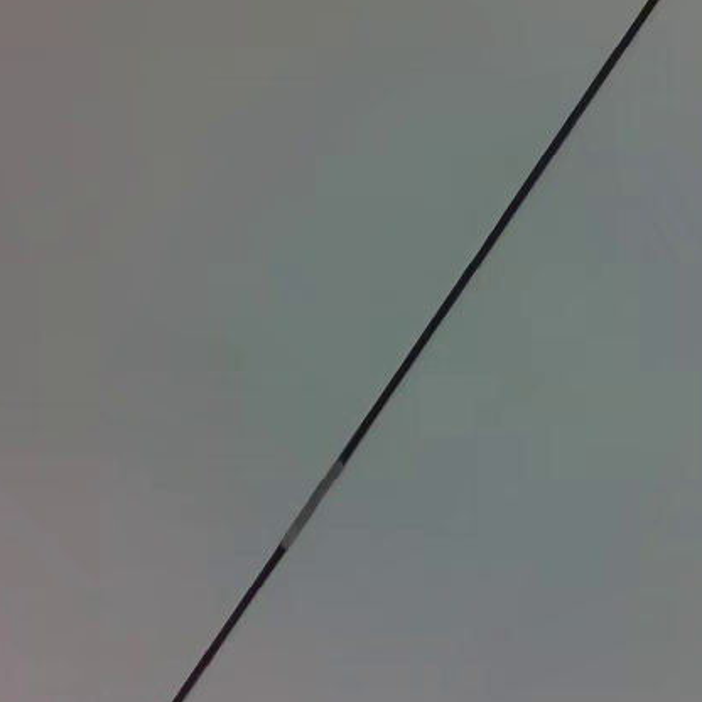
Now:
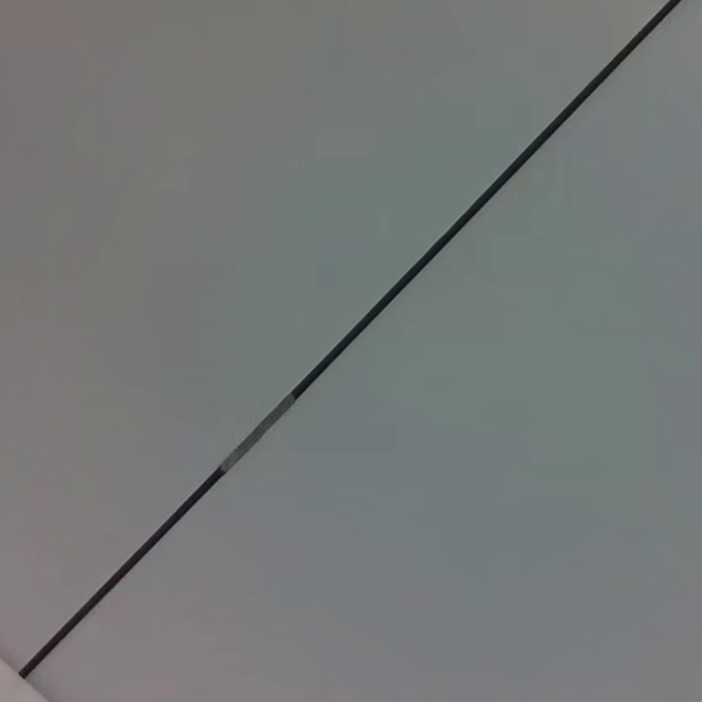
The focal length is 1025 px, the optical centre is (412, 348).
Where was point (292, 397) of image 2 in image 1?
[342, 459]
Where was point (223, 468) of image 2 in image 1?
[284, 545]
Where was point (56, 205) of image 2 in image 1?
[59, 299]
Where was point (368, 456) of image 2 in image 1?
[432, 508]
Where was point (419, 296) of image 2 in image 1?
[457, 328]
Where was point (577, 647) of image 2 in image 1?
[689, 673]
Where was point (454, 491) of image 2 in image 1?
[530, 530]
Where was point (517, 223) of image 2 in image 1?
[548, 232]
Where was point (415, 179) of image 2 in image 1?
[432, 205]
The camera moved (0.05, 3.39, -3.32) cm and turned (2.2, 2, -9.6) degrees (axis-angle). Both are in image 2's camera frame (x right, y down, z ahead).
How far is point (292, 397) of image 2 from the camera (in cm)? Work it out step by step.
In image 1: (342, 459)
Lens distortion: small
Corrected for the turn = (342, 459) rotated by (-2.2, -2, 9.6) degrees = (285, 483)
Parallax in y = 483 − 397 = 86 px
Pixels from centre = 483 − 348 = 135 px
Depth = (focal length × move down − pixels from centre × move ahead) ÷ parallax = (1025 × 3.39 − 135 × (-3.32)) ÷ 86 = (3474.75 − (-448.2)) ÷ 86 = 3922.95 ÷ 86 = 45.6 cm
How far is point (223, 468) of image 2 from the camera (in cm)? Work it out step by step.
In image 1: (284, 545)
Lens distortion: small
Corrected for the turn = (284, 545) rotated by (-2.2, -2, 9.6) degrees = (212, 560)
Parallax in y = 560 − 468 = 92 px
Pixels from centre = 560 − 348 = 212 px
Depth = (focal length × move down − pixels from centre × move ahead) ÷ parallax = (1025 × 3.39 − 212 × (-3.32)) ÷ 92 = (3474.75 − (-703.84)) ÷ 92 = 4178.59 ÷ 92 = 45.4 cm
